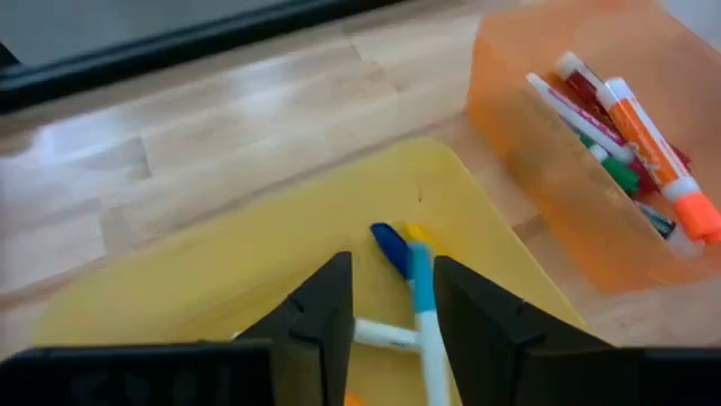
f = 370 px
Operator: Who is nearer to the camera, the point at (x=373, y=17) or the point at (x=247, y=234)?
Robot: The point at (x=247, y=234).
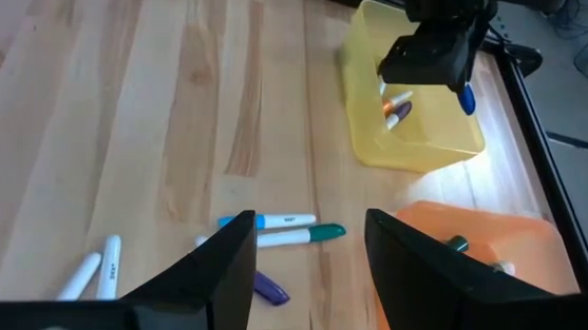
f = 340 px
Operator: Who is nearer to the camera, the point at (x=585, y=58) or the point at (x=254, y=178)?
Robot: The point at (x=254, y=178).
